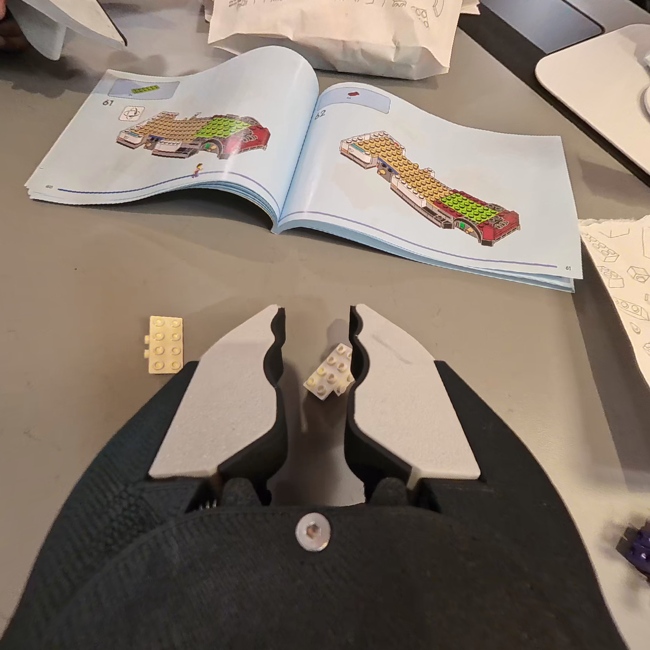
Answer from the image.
The distance from the camera to point (507, 377) is 0.166 m.
The camera sees point (404, 169) at a depth of 0.202 m.
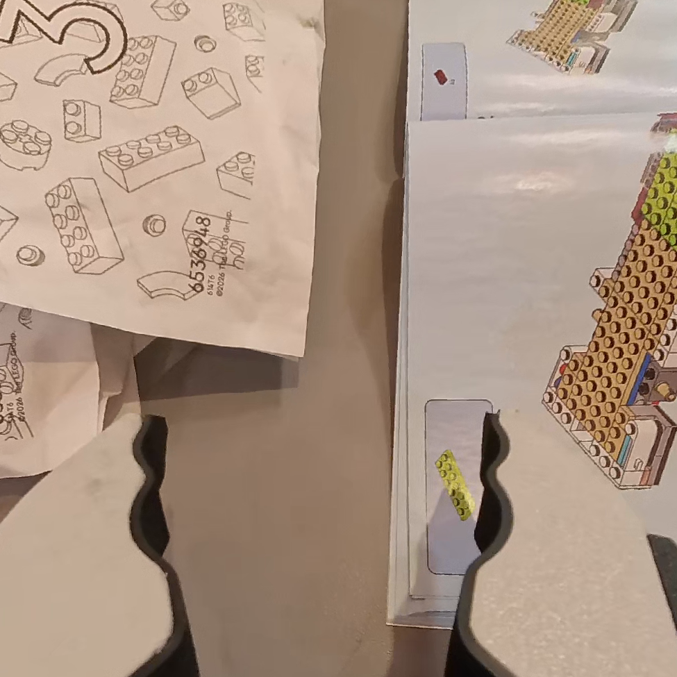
The distance from the camera to point (442, 205) is 0.193 m.
The camera sees point (437, 265) at a depth of 0.188 m.
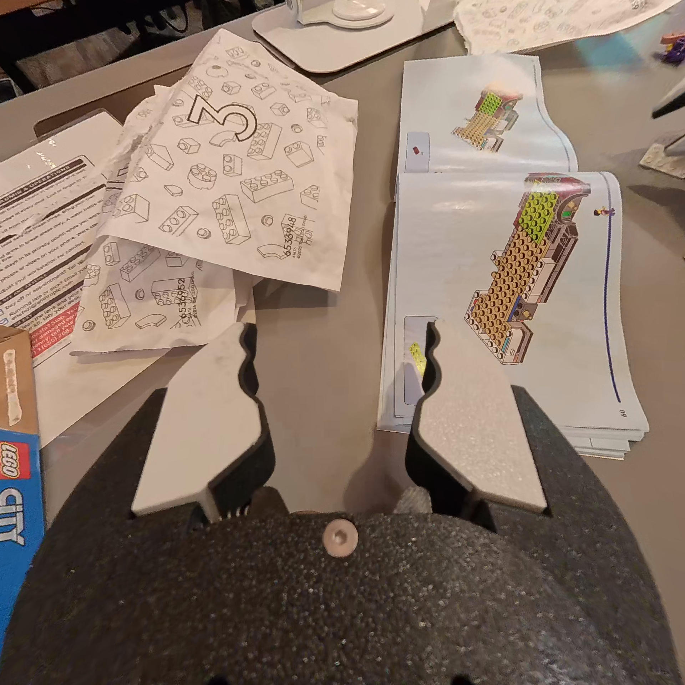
The distance from the camera to point (287, 469) is 0.153 m.
The camera sees point (62, 176) at a depth of 0.253 m.
